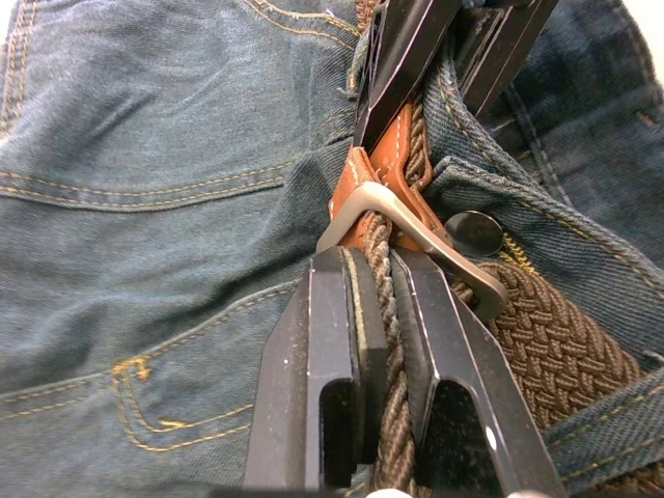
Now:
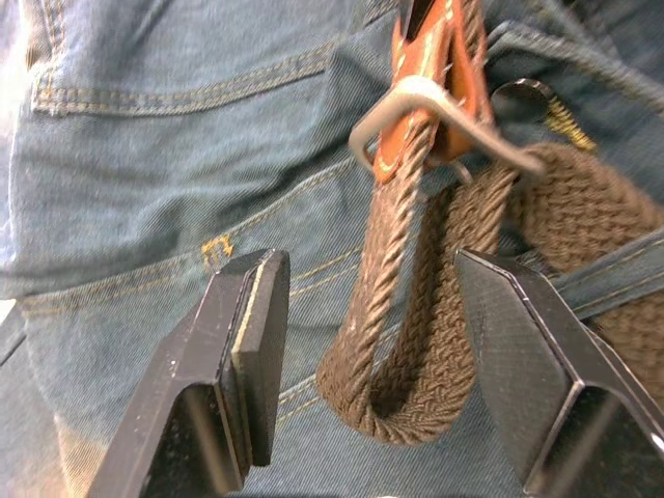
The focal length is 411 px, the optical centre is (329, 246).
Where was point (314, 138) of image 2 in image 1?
[260, 253]
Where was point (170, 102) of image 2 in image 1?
[117, 199]
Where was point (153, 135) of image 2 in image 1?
[89, 231]
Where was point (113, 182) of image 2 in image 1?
[27, 277]
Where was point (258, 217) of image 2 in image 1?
[184, 337]
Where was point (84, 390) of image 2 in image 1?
out of view
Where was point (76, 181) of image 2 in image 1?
out of view
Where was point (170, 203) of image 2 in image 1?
[90, 309]
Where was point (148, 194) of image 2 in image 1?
[67, 295]
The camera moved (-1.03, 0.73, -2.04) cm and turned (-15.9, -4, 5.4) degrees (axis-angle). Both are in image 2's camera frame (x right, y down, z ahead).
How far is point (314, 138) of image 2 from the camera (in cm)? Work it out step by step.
Match in image 1: (260, 253)
Lens distortion: small
With the camera's turn undone = (260, 253) rotated by (15.9, 4, -5.4) degrees = (283, 142)
Parallax in x = 283 - 314 = -31 px
Pixels from centre = 283 - 329 = -46 px
Depth = (focal length * move right - pixels from centre * move ahead) / parallax = (411 * (-1.03) - (-46) * (-2.04)) / (-31) = (-423.33 - 93.84) / (-31) = -517.17 / (-31) = 16.7 cm
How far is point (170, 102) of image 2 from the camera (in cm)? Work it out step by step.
Match in image 1: (117, 199)
Lens distortion: small
With the camera's turn undone = (117, 199) rotated by (15.9, 4, -5.4) degrees = (131, 101)
Parallax in x = 131 - 170 = -39 px
Pixels from centre = 131 - 329 = -198 px
Depth = (focal length * move right - pixels from centre * move ahead) / parallax = (411 * (-1.03) - (-198) * (-2.04)) / (-39) = (-423.33 - 403.92) / (-39) = -827.25 / (-39) = 21.2 cm
